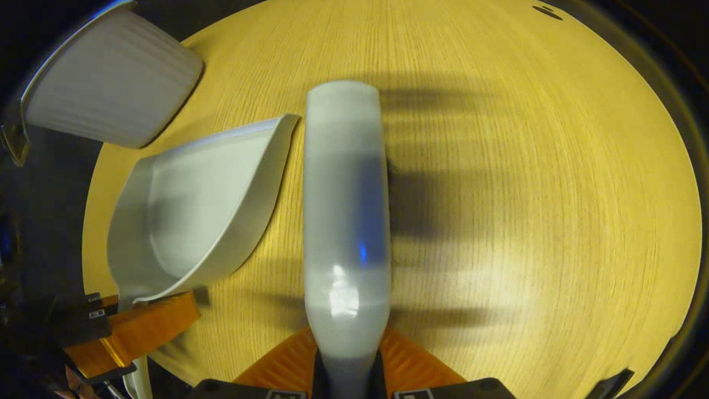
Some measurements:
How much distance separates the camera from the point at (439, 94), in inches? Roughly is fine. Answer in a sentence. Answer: The camera sees the point at (439, 94) at a depth of 6 inches.
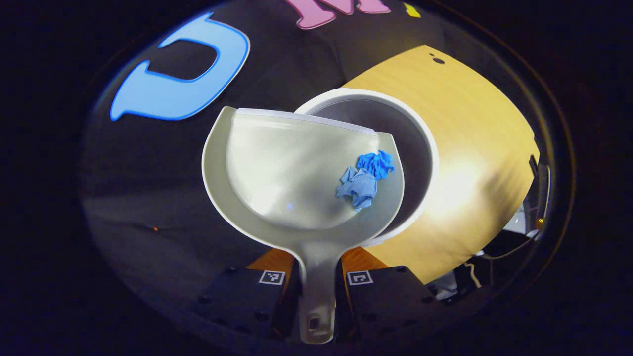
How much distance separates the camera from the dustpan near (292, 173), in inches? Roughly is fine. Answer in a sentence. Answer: The camera sees the dustpan near (292, 173) at a depth of 6 inches.
